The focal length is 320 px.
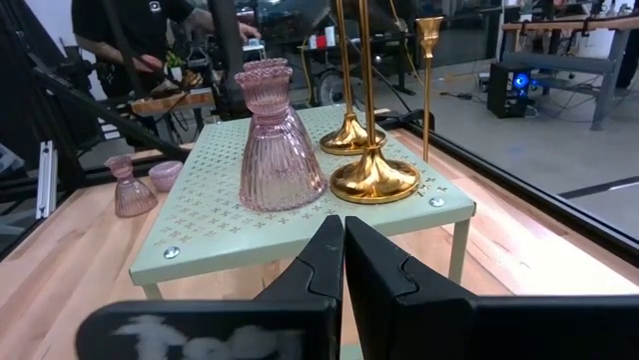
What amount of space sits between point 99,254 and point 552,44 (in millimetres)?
3959

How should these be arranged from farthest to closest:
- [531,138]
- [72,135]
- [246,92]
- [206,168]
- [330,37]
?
[330,37] → [531,138] → [72,135] → [206,168] → [246,92]

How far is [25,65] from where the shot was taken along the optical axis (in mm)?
573

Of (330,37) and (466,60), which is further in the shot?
(466,60)

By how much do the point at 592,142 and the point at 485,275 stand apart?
2.962 meters

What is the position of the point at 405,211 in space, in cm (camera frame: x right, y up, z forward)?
(5.7, -2.1, 21.0)

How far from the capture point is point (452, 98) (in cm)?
410.6

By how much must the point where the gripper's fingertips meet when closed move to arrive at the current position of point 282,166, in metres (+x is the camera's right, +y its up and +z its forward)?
(-0.036, 0.027, 0.116)

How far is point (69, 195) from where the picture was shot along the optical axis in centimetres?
64.7

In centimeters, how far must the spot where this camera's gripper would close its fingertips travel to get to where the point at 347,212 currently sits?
10.7

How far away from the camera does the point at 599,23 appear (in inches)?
99.36

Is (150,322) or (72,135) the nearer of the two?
(150,322)

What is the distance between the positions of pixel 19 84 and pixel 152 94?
3.723 feet

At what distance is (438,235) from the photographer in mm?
396

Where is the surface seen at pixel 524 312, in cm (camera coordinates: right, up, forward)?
(2.2, -1.4, 3.4)

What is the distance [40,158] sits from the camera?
60.7cm

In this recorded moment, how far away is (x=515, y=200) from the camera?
441 millimetres

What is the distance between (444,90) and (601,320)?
15.997 ft

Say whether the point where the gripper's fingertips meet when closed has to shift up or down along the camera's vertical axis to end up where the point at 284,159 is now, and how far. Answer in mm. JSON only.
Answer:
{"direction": "up", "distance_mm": 32}

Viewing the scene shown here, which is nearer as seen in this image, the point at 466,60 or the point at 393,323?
the point at 393,323

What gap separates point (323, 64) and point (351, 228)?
484.6 cm

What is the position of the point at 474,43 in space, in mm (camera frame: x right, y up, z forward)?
(2476, 2139, 5099)

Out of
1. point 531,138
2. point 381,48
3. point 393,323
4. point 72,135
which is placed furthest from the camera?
point 381,48

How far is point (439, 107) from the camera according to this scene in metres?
3.830

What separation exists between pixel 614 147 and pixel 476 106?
1479 mm

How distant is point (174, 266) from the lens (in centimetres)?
18.8

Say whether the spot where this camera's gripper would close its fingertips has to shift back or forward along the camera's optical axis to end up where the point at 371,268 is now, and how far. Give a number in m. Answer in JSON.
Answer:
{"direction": "back", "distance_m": 0.037}
